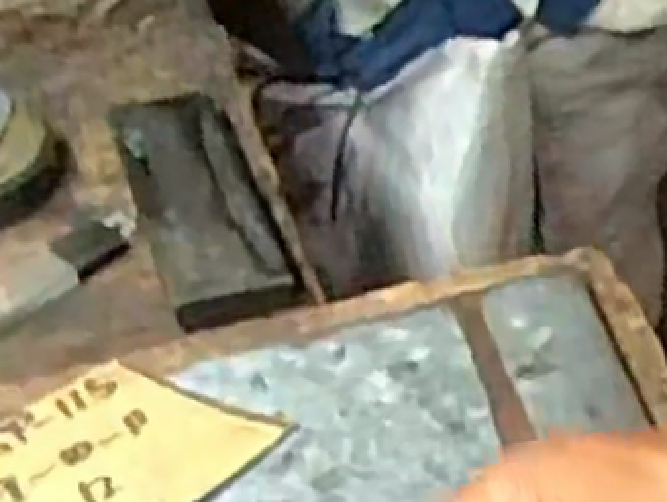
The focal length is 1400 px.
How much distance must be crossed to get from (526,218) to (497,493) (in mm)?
666

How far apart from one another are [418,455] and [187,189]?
19.9cm

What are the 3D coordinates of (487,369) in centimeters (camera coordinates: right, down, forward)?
(5.7, 4.4, 52.0)

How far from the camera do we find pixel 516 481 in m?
0.377

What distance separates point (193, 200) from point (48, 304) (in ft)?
0.259

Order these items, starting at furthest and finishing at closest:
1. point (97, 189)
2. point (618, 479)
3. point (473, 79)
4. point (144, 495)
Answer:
point (473, 79), point (97, 189), point (144, 495), point (618, 479)

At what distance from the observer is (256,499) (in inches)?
19.36

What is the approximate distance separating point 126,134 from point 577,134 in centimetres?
64.7

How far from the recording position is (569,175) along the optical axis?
1276mm

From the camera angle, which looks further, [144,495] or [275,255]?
[275,255]

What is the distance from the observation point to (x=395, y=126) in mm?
985

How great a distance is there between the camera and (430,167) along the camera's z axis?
100.1cm

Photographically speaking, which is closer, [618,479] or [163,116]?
[618,479]

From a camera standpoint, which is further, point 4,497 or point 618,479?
point 4,497

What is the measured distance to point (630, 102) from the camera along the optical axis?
1.223 m

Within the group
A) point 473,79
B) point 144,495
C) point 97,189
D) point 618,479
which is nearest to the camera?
point 618,479

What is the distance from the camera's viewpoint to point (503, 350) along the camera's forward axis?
1.724ft

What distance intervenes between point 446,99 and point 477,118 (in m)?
0.026

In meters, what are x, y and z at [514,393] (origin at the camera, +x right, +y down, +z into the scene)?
(0.067, 0.053, 0.513)

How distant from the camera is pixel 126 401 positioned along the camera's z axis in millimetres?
520

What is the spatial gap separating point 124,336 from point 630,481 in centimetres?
29.4

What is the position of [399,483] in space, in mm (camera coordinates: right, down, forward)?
(23, 82, 489)

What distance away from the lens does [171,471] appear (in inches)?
19.61
